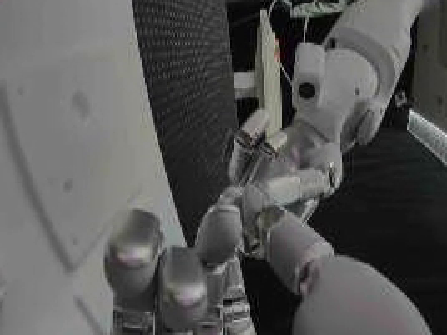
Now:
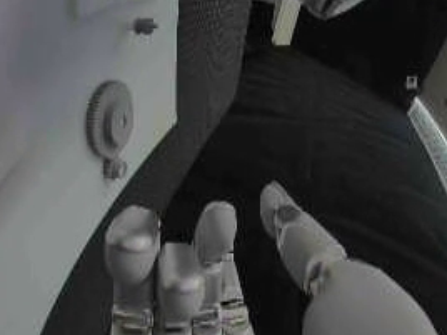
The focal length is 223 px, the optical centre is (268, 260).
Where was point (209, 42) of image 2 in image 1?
[207, 140]
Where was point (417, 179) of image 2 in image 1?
[439, 188]
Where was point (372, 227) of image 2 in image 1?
[416, 261]
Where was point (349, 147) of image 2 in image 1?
[367, 191]
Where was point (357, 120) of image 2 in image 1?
[365, 162]
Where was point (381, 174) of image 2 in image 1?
[405, 202]
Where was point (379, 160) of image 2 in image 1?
[398, 190]
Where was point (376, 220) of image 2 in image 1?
[417, 252]
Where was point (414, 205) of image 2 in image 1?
[446, 217]
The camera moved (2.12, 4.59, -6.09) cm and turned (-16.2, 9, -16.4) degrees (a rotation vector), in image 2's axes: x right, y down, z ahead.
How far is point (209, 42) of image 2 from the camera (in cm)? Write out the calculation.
Match in image 1: (207, 140)
Lens distortion: too large to triangulate
Depth by eye ≈ 33.8 cm
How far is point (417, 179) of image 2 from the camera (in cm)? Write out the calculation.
Match in image 1: (439, 188)
Lens distortion: too large to triangulate
Depth by eye ≈ 148.9 cm
